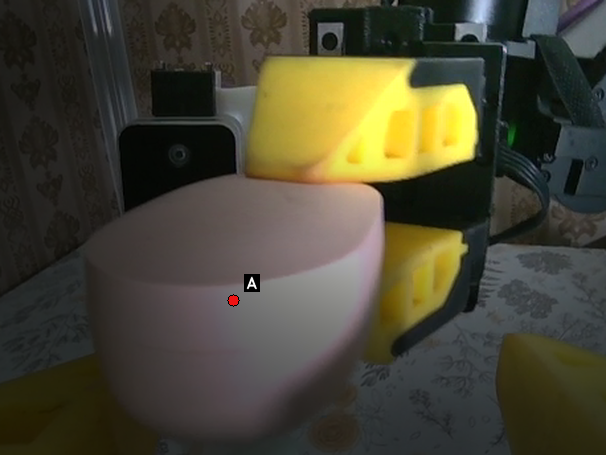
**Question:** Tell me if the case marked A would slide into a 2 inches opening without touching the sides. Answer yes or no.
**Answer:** Yes.

